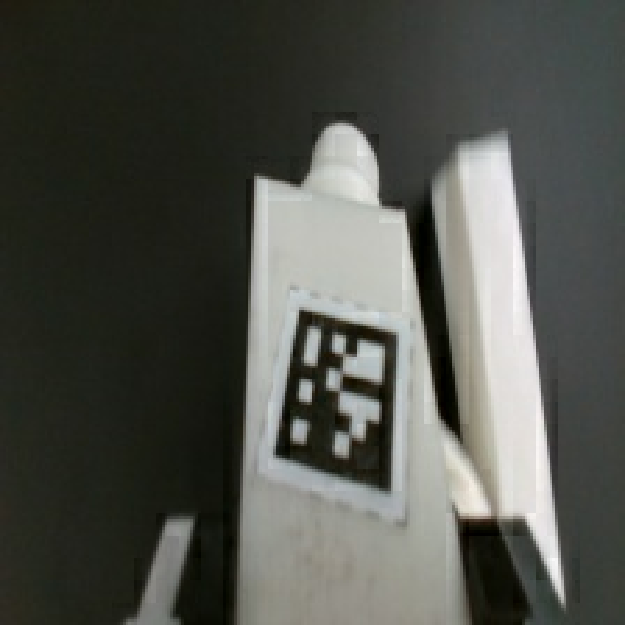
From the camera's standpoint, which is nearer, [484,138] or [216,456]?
[216,456]

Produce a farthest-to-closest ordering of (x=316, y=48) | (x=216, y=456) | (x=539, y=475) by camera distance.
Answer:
(x=316, y=48) > (x=216, y=456) > (x=539, y=475)

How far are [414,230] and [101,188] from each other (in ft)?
0.447

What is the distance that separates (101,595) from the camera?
17.2 cm

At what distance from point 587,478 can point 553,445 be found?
1.7 cm

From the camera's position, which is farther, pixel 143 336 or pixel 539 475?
pixel 143 336

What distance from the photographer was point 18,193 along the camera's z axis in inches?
7.31

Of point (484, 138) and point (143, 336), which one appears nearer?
point (143, 336)

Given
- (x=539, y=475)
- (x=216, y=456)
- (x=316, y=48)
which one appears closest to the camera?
(x=539, y=475)

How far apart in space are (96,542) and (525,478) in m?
0.163

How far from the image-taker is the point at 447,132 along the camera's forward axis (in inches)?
8.07

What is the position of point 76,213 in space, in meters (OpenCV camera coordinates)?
(-0.101, -0.022, 0.187)

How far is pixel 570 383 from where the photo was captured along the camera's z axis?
0.196 meters

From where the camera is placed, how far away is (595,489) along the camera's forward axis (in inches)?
7.57

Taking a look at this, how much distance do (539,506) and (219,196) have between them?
144 millimetres

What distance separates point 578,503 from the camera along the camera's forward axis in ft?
0.627

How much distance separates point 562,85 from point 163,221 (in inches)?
7.45

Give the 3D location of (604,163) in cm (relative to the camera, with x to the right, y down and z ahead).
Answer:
(13.6, -3.8, 20.9)

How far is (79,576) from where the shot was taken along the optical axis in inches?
6.79

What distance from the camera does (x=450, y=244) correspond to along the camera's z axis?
0.586ft

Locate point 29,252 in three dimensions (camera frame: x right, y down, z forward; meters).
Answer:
(-0.119, -0.013, 0.183)

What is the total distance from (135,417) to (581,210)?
20.5 cm

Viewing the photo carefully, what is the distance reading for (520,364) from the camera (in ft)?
0.532
